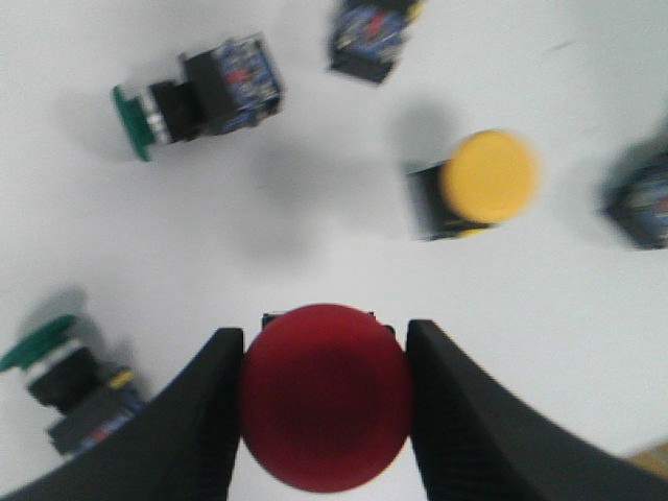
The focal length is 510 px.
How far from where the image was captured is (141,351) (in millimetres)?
266

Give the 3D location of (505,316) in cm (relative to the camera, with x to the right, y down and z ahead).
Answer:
(9.6, 5.0, 28.9)

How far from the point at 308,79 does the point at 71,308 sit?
0.175m

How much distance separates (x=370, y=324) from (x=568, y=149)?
0.246 metres

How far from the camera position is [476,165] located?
8.38 inches

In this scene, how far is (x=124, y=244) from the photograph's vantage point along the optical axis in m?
0.269

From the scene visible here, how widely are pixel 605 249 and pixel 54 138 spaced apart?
31.0cm

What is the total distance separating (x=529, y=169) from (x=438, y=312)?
103 mm

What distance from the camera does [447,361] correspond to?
9.5cm

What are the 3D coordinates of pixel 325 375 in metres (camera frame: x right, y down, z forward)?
(-0.002, 0.028, 0.099)

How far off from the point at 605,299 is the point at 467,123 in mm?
128

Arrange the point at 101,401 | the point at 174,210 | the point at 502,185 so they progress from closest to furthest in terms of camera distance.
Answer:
the point at 502,185 → the point at 101,401 → the point at 174,210

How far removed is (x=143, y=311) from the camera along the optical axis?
0.878 feet

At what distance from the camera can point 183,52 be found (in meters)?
0.284

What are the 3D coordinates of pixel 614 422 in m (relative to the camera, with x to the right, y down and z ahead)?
(0.158, 0.110, 0.291)

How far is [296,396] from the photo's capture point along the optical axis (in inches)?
3.84

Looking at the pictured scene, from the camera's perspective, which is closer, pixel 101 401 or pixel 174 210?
pixel 101 401

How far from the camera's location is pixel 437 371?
9.5cm

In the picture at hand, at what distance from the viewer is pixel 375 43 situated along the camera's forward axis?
10.40 inches

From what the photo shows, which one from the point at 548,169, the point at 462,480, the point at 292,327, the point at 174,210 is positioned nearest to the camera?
the point at 462,480

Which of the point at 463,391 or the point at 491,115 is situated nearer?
the point at 463,391

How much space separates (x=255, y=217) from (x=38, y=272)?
11.3cm

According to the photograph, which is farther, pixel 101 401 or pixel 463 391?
pixel 101 401
